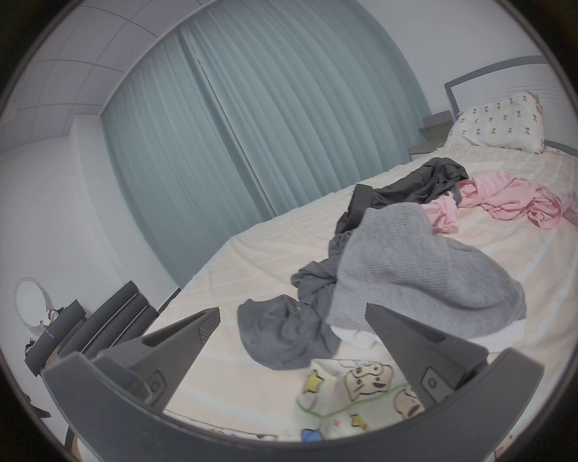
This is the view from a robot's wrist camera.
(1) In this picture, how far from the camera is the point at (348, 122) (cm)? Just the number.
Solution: 100.7
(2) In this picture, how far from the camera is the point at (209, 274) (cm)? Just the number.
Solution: 61.7
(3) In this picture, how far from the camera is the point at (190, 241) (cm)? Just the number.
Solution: 153.1
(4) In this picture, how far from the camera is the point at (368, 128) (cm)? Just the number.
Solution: 100.8
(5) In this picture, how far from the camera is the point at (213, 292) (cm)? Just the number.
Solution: 44.5
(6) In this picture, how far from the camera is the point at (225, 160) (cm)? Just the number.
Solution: 119.1
